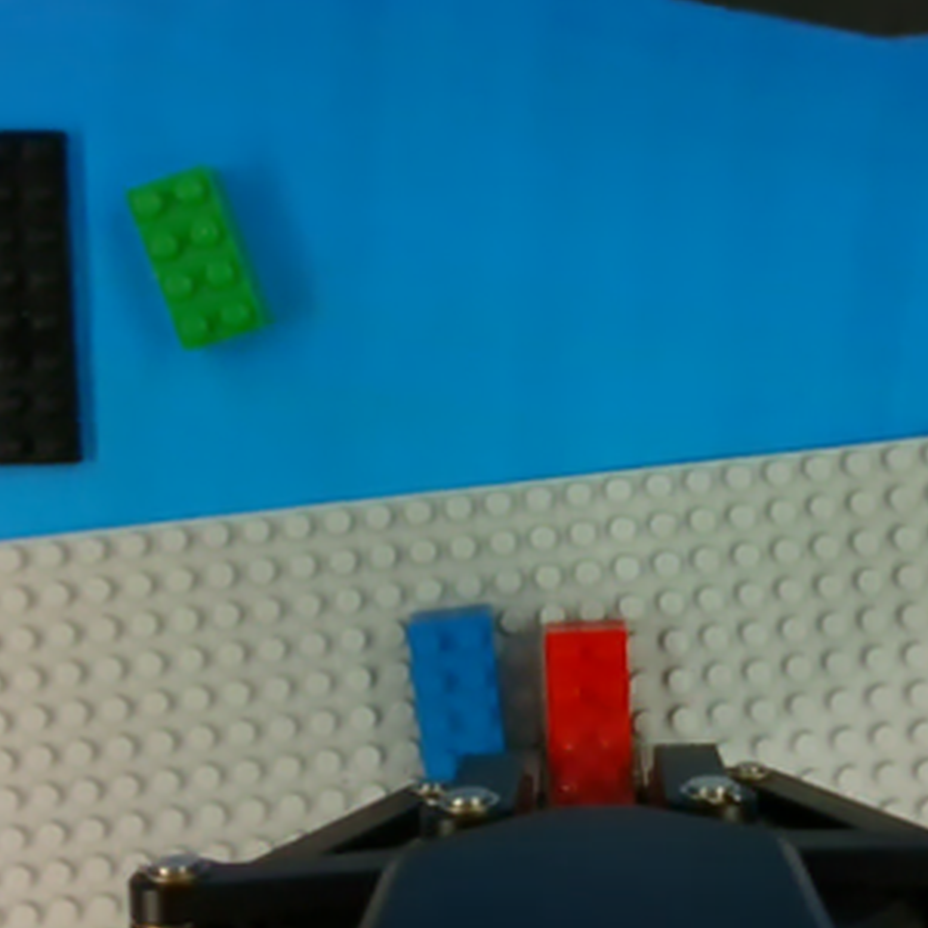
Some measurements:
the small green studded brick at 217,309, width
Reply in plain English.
The width of the small green studded brick at 217,309 is 1.6 centimeters.
